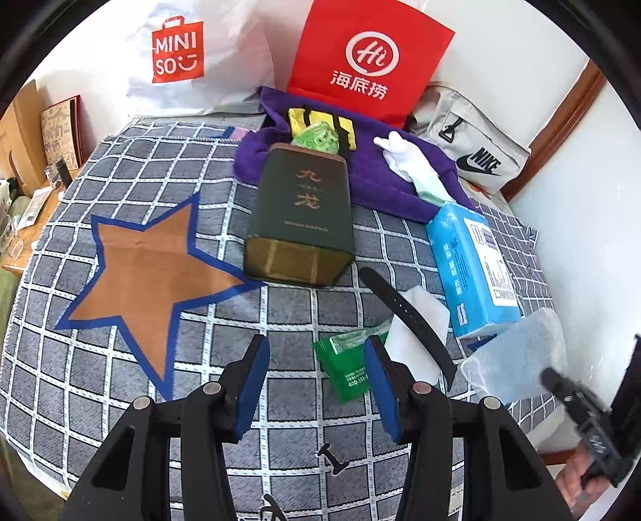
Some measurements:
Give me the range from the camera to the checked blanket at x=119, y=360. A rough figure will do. 0.14 m
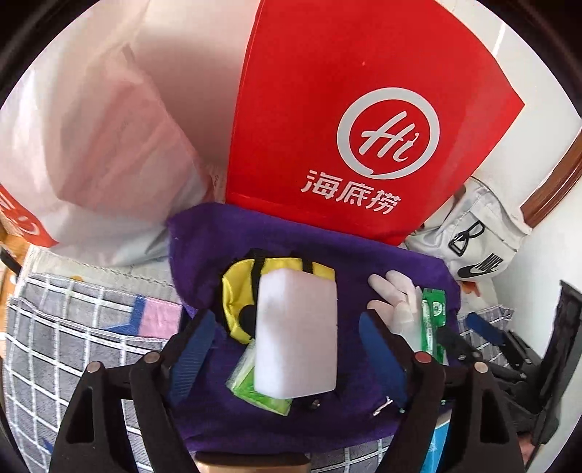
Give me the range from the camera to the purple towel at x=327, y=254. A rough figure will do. 0.24 m
